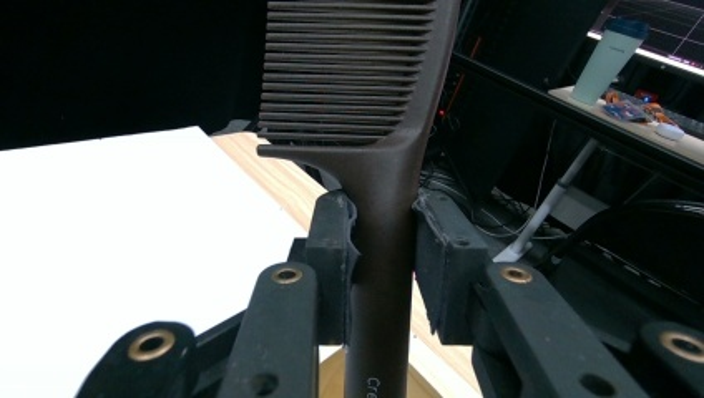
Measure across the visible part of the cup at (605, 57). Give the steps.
True span ≈ 7.7 cm
Edges: (595, 50), (620, 69)
Span in the image = sqrt((620 - 595)^2 + (69 - 50)^2) = 31 px
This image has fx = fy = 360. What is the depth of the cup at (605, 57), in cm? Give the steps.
Depth = focal length * true span / span in the image = 360 * 7.7 / 31 = 89.4 cm
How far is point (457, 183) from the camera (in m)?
1.84
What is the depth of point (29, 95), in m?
0.90
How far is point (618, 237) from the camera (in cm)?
58.8
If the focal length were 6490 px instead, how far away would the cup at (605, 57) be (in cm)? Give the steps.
Depth = focal length * true span / span in the image = 6490 * 7.7 / 31 = 1612.0 cm
